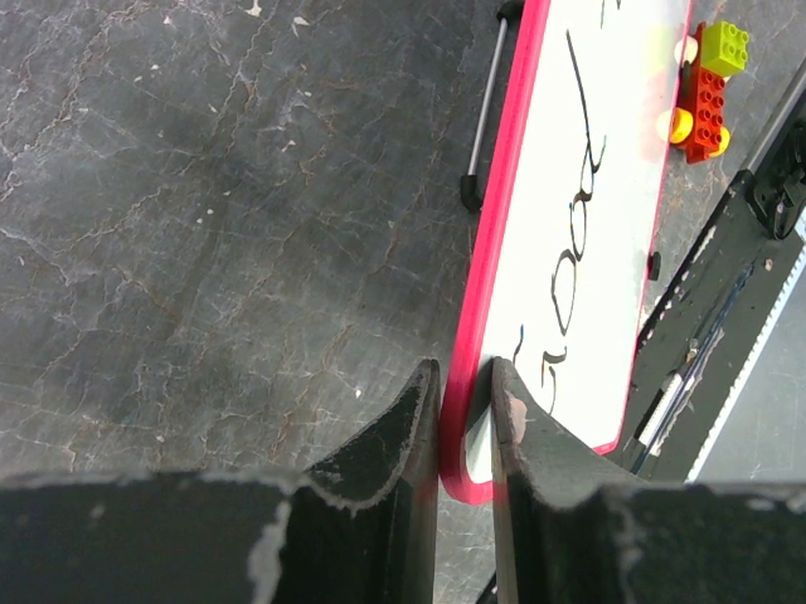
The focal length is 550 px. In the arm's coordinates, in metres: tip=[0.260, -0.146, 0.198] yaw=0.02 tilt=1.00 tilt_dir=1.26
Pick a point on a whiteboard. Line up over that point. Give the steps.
Whiteboard: at (558, 276)
Where the gripper would land: (319, 347)
Error right in the image ≈ 0.045 m
Error up in the image ≈ 0.029 m
Image right, in the arm's axes = (cos(yaw), sin(yaw)) = (cos(0.02), sin(0.02)) = (1.000, 0.020)
Image up, in the arm's axes = (-sin(yaw), cos(yaw)) = (-0.020, 1.000)
Move = error right · image right + error up · image up = 0.045 · (1.000, 0.020) + 0.029 · (-0.020, 1.000) = (0.044, 0.030) m
Target = tip + move = (0.260, -0.146) + (0.044, 0.030) = (0.304, -0.116) m
Distance to move = √(0.044² + 0.030²) = 0.053 m
Lined up already (within 0.02 m)? 0.053 ≥ 0.02, so no
